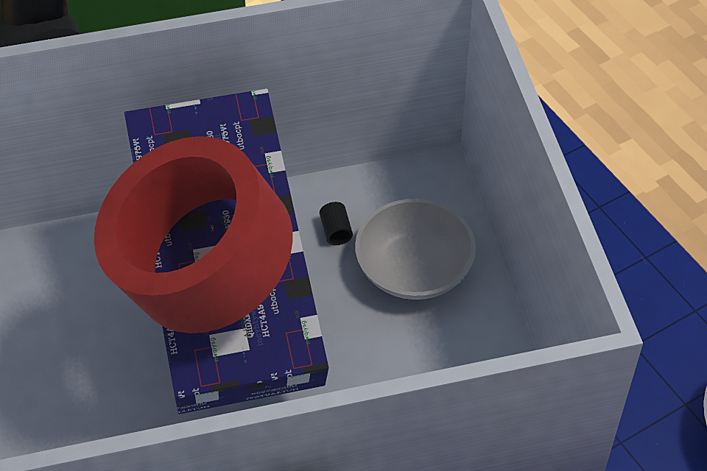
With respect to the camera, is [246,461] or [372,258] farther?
[372,258]

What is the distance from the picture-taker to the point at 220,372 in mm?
799

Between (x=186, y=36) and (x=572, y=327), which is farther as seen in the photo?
(x=186, y=36)

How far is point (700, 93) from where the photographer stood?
2.059 meters

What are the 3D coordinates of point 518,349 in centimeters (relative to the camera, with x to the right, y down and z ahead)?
(11.0, 7.6, 90.6)

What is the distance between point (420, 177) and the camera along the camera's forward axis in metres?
0.996

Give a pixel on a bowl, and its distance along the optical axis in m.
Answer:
(415, 248), 0.952 m

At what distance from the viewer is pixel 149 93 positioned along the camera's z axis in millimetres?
897

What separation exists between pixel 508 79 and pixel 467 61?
0.103 m

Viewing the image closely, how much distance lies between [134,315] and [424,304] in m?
0.199

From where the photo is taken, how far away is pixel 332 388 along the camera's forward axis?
889mm

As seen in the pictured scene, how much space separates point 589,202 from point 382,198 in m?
0.151

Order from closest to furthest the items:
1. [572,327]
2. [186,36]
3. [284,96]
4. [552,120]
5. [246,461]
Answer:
[246,461]
[572,327]
[186,36]
[284,96]
[552,120]

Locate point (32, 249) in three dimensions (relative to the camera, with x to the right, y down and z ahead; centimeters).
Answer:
(-22.8, 1.0, 96.0)

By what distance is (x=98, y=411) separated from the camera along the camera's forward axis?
880 millimetres

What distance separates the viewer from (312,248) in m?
0.958

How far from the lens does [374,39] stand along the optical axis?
90.4 cm

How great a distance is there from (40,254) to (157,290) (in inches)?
9.73
